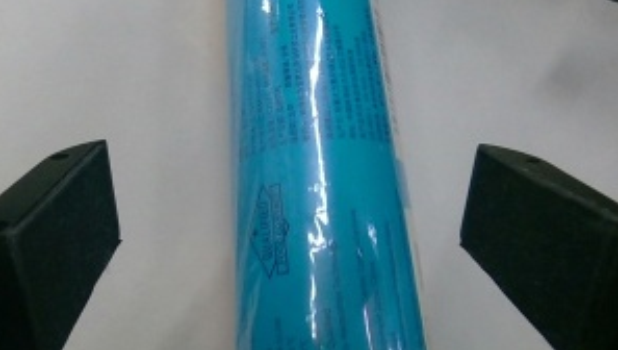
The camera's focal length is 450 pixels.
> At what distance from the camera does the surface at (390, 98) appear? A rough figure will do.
6 inches
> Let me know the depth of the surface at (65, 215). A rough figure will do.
3 inches
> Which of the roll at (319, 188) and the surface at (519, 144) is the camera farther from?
The surface at (519, 144)
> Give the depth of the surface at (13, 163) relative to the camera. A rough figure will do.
7 inches
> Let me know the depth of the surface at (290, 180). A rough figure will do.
5 inches
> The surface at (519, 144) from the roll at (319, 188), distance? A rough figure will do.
5 inches
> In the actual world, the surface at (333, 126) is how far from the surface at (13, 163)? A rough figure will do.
5 inches
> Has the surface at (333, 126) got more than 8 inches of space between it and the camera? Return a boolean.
False
